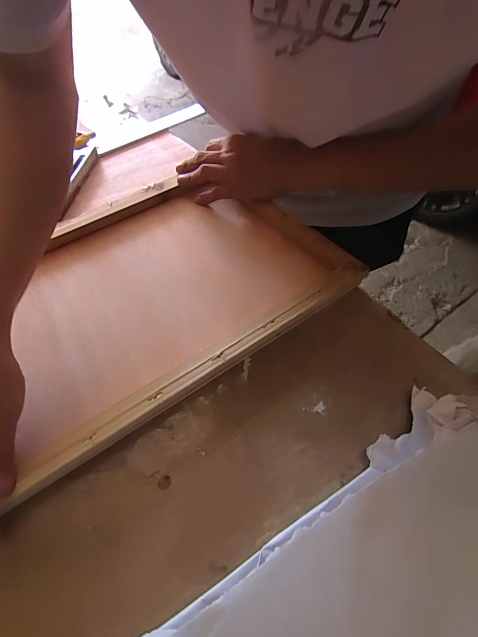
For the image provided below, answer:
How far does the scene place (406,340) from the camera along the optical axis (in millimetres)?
338

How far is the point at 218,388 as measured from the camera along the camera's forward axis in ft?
0.97

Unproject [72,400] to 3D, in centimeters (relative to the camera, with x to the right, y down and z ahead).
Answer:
(-15.4, 7.7, 27.4)

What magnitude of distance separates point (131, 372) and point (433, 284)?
4.996 ft

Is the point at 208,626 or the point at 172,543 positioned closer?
the point at 208,626

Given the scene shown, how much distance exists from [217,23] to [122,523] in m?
0.41

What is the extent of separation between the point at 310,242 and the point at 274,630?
0.37 meters

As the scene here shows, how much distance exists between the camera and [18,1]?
10.49 inches

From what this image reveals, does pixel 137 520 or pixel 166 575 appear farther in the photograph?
pixel 137 520

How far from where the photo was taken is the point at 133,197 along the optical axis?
44.6cm

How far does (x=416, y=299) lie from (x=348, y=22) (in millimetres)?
1364

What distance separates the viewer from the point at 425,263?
1563mm

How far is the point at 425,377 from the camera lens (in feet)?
1.01

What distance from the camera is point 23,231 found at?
0.932 feet

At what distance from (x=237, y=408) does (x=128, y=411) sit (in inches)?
3.83

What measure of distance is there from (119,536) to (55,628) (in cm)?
6.4

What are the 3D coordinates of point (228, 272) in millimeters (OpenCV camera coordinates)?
(-16, -51, 394)

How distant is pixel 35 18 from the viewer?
0.27m

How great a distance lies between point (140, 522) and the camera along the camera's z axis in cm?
22.3

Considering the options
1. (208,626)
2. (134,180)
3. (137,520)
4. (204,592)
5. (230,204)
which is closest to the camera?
(208,626)

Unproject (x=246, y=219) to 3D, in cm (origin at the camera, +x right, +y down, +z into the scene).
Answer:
(0.6, -12.7, 44.8)

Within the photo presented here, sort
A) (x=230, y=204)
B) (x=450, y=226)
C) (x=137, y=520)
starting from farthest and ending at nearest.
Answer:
(x=450, y=226) > (x=230, y=204) > (x=137, y=520)

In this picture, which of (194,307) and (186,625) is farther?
(194,307)
